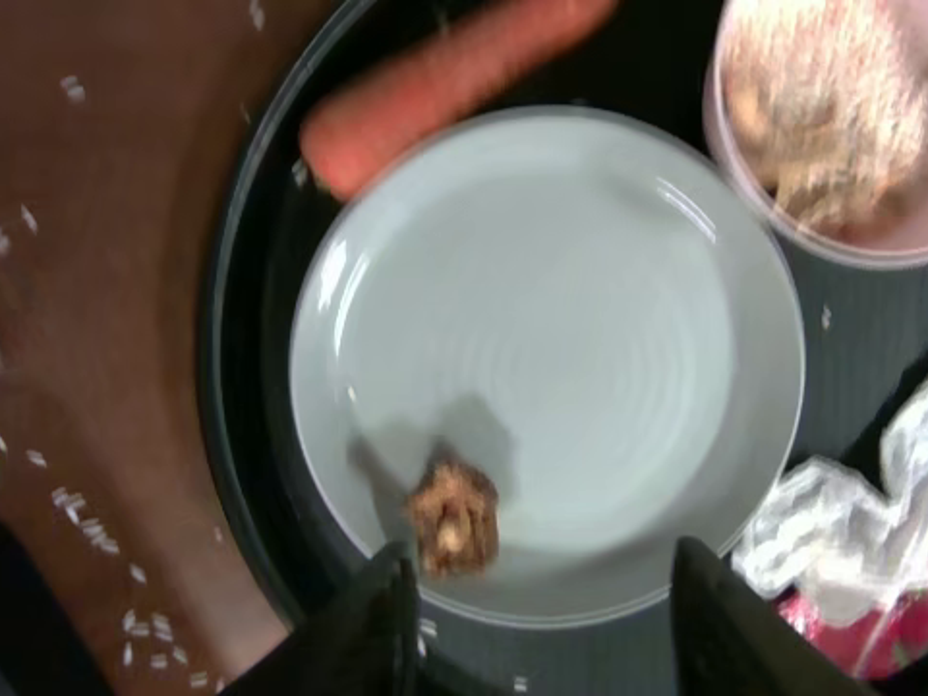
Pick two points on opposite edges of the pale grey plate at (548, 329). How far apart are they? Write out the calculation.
Actual size ≈ 18.9 cm
Opposite edges: (305, 279), (759, 496)
Size in the image = √((759 - 305)² + (496 - 279)²) = 503 px
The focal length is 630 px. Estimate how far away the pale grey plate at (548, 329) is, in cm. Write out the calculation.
Depth = focal length · actual size / size in the image = 630 · 18.9 / 503 = 23.7 cm
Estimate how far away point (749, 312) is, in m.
0.246
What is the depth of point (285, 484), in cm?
23.8
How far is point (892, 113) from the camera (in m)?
0.225
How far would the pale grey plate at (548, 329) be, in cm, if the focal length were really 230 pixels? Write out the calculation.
Depth = focal length · actual size / size in the image = 230 · 18.9 / 503 = 8.6 cm
